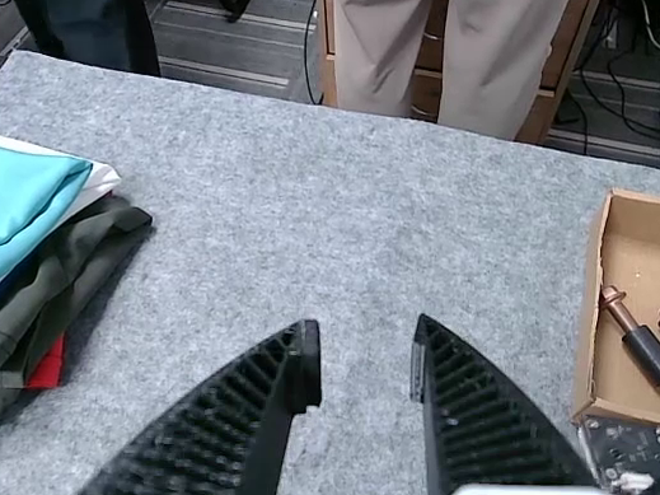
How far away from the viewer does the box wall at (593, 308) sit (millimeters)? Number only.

340

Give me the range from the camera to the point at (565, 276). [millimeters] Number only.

383

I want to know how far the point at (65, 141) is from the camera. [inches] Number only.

19.8

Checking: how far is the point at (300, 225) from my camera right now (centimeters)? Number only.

42.8

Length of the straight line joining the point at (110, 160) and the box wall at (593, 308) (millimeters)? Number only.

383

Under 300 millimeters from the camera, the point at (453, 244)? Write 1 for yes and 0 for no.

0

